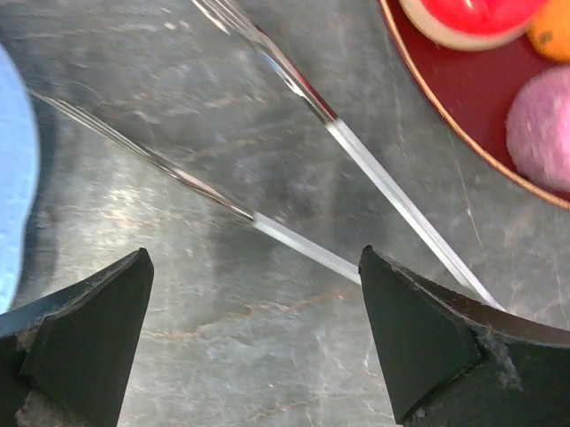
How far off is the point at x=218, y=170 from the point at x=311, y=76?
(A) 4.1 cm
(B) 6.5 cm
(B)
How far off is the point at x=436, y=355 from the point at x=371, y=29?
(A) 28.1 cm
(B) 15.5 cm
(B)
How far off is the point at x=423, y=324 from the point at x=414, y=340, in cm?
0.8 cm.
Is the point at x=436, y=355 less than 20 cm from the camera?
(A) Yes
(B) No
(A)
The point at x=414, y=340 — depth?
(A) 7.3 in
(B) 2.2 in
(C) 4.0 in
(C)
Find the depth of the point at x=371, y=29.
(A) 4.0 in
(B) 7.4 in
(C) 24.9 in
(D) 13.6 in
(B)
